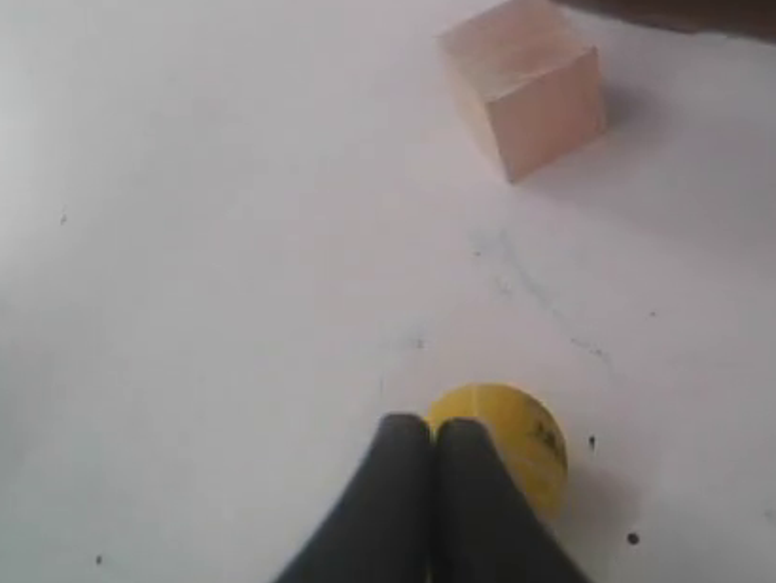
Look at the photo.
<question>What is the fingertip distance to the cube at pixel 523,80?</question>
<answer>approx 0.331 m</answer>
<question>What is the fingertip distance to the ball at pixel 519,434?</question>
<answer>approx 0.222 m</answer>
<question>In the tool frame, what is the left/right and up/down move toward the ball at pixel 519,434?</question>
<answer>right 0.034 m / down 0.111 m</answer>
